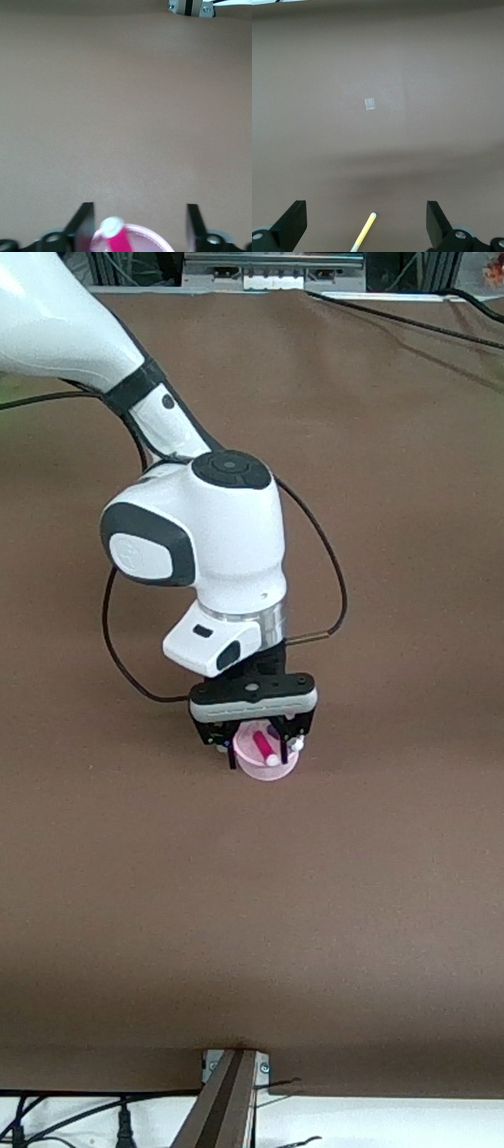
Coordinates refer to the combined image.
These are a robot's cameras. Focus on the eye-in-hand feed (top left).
the holder @ <160, 249> camera depth (inches) ... 7
pixel <79, 149> depth (from camera) (inches) ... 13
distance between pixel <190, 73> and the holder @ <160, 249> (inches) ... 10
pixel <192, 50> distance from viewpoint (inches) ... 14
distance from pixel <79, 149> to pixel <192, 50> (inches) ... 9
pixel <186, 47> camera range (inches) ... 15
pixel <177, 45> distance from lens (inches) ... 15
pixel <120, 15> depth estimate (inches) ... 16
